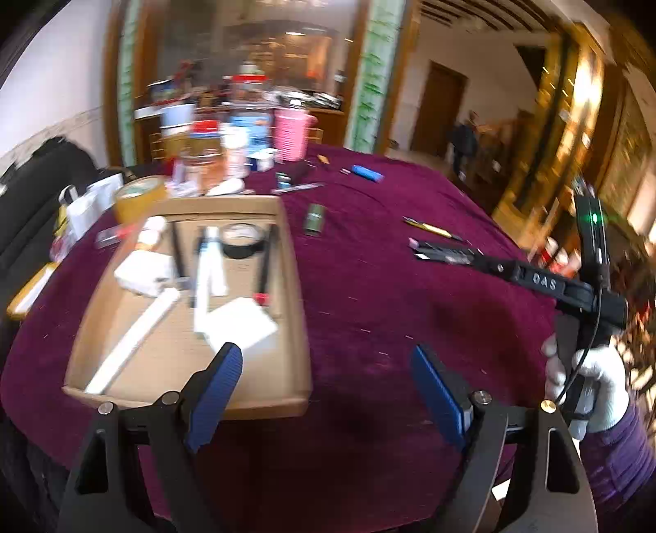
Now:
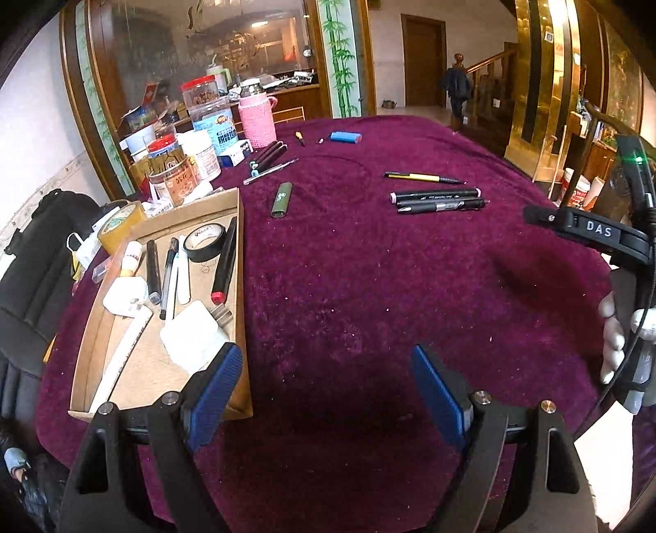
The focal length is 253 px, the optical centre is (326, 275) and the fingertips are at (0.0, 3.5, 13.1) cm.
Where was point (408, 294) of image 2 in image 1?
[425, 328]
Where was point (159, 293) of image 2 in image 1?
[188, 279]
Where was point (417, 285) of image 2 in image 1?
[431, 322]
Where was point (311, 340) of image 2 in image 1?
[347, 353]
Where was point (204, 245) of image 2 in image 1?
[241, 243]
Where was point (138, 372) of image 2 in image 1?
[158, 358]
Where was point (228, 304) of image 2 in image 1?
[274, 307]
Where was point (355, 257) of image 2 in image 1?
[382, 288]
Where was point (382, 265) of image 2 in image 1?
[404, 300]
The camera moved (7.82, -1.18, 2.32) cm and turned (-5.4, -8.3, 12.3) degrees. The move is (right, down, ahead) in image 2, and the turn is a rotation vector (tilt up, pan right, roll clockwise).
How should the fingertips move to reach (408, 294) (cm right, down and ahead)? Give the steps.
Same point in image 1: (425, 328)
Lens distortion: too large to triangulate
Depth ≈ 22.5 cm
Right of the camera ≈ 7.6 cm
Down from the camera ≈ 1.7 cm
Offset = (right, down, depth) - fingertips = (7.6, 1.7, 22.5) - (0.0, 3.5, 13.1) = (7.6, -1.8, 9.4) cm
Between the fingers? no
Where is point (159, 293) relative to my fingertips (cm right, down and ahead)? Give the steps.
Same point in image 1: (188, 279)
Lens distortion: too large to triangulate
Depth ≈ 23.9 cm
Right of the camera ≈ -18.9 cm
Down from the camera ≈ 2.0 cm
Offset = (right, down, depth) - fingertips = (-18.9, 2.0, 23.9) - (0.0, 3.5, 13.1) = (-18.9, -1.5, 10.8) cm
Between the fingers? no
